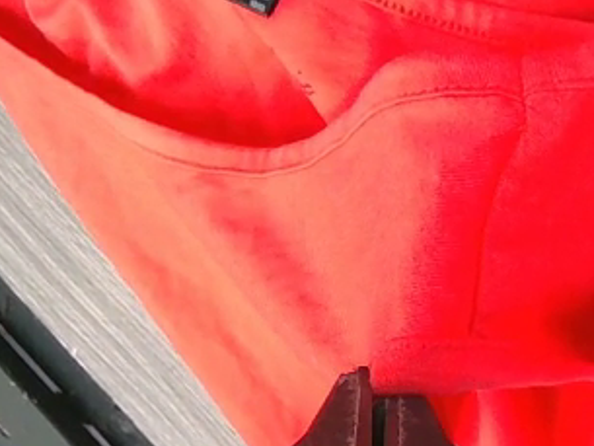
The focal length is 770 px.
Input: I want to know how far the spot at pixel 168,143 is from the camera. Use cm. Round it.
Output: 25cm
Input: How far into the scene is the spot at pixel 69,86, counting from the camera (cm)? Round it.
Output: 27cm
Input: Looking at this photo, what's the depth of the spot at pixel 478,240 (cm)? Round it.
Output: 17cm
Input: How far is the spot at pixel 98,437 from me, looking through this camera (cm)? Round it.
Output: 36cm
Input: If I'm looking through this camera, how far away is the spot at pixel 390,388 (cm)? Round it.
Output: 13cm
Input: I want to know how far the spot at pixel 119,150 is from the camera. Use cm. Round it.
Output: 27cm
